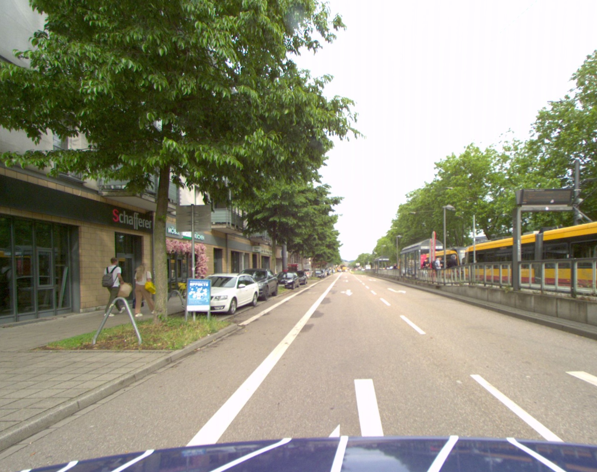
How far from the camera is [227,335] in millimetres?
8618

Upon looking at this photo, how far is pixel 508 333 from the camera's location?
685 centimetres

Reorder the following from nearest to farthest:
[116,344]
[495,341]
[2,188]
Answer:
[495,341], [116,344], [2,188]

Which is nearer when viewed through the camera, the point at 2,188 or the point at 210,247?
the point at 2,188

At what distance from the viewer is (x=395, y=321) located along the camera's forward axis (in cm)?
954

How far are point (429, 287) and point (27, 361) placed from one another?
18.4 metres

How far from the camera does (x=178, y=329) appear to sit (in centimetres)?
833

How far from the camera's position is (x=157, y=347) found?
23.3ft

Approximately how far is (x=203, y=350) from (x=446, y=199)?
42326 millimetres

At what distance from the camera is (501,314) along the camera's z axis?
8.99 metres

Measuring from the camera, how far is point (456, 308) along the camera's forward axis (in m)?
11.4

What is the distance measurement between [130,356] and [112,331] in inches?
128

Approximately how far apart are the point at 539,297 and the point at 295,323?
23.8 ft

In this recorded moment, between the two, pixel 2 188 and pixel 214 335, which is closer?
pixel 214 335

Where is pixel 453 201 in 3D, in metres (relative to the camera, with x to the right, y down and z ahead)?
(19.47, -4.25, 38.79)

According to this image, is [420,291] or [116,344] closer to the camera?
[116,344]

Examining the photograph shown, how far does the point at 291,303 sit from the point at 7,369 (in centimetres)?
1113

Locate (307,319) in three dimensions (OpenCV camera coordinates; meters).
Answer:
(0.37, 2.88, 10.97)

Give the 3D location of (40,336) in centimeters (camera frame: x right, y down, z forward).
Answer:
(-625, 254, 880)

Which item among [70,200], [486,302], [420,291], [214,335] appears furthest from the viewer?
[420,291]

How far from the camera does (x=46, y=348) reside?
749 centimetres

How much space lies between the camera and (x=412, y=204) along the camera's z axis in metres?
58.1

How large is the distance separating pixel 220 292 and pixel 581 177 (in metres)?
35.8
